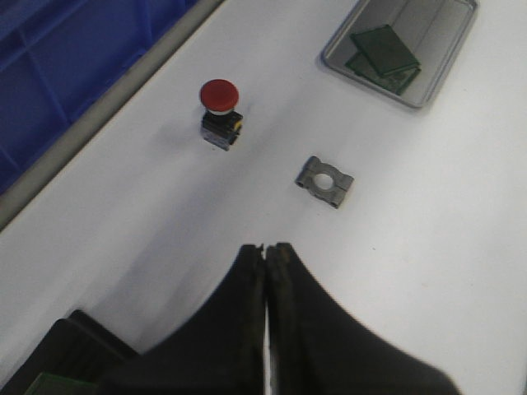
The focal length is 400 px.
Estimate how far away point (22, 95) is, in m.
0.341
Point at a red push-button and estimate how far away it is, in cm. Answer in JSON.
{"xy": [220, 107], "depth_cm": 39.1}
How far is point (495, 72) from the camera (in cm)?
53.4
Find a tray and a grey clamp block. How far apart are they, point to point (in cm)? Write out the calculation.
Tray: at (432, 28), depth ≈ 56.3 cm
Grey clamp block: at (325, 182), depth ≈ 44.1 cm
Offset in the image plane ≈ 26.9 cm
Depth offset = 56.3 − 44.1 = 12.2 cm
Straight-line distance = √(offset in the image plane² + depth offset²) = √(26.9² + 12.2²) = 29.5 cm
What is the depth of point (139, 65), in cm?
46.3
